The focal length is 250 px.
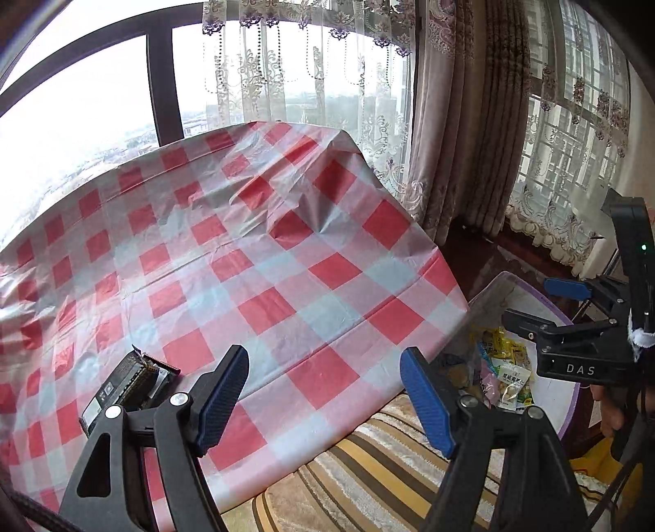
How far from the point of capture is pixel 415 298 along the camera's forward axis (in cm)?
31.5

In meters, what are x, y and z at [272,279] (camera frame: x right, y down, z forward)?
(-0.070, -0.005, 0.341)

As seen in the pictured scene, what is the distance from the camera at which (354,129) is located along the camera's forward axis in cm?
84.3

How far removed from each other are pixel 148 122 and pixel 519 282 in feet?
3.310

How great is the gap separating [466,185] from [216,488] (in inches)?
69.07

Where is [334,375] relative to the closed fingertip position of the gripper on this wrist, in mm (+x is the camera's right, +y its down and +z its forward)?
(12, 58, 112)

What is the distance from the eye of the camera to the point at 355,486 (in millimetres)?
125

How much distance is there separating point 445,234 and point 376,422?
123.9 cm

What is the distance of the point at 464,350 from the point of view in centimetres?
39.6

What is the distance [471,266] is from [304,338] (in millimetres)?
1477

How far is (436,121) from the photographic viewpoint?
2.614ft

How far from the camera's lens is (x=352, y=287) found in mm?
329

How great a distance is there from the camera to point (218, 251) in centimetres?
38.5

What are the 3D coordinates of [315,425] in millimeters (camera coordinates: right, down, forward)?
(-7, 130, 204)

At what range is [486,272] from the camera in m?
1.359

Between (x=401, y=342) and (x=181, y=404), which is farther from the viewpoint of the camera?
(x=401, y=342)

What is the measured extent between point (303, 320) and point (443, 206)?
43.80 inches

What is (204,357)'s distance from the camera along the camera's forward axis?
0.831ft

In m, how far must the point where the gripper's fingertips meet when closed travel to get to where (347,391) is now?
0.124

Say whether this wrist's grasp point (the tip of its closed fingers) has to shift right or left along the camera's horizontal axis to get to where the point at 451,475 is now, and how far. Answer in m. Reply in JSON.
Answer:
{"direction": "right", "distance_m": 0.032}

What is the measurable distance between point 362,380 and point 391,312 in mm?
99

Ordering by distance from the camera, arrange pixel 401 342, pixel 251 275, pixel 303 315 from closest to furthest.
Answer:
pixel 401 342 < pixel 303 315 < pixel 251 275

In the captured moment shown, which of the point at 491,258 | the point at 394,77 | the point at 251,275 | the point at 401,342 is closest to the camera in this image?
the point at 401,342

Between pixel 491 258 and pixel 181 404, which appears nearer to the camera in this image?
pixel 181 404

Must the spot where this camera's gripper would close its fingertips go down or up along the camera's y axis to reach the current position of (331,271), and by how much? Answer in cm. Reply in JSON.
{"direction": "up", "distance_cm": 5.0}

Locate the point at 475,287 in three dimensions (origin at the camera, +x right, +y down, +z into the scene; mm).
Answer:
(880, 25, 1263)

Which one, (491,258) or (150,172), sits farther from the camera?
(491,258)
